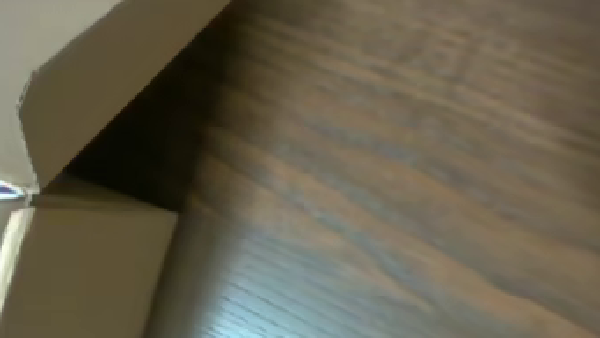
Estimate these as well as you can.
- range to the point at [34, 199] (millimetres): 168
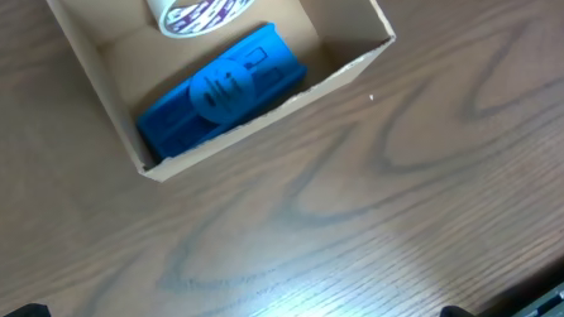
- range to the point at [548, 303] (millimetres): 364
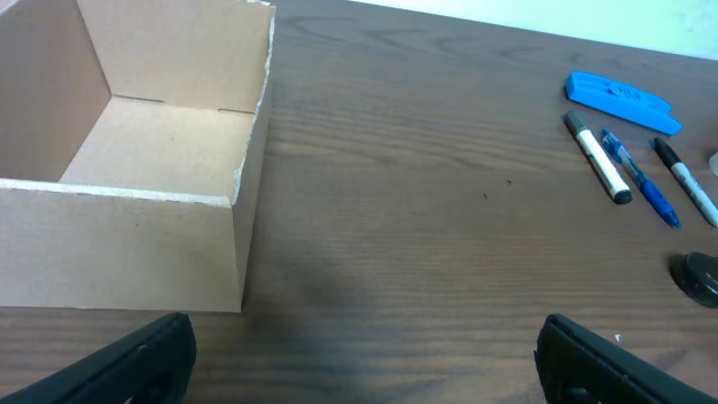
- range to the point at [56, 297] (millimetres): 191
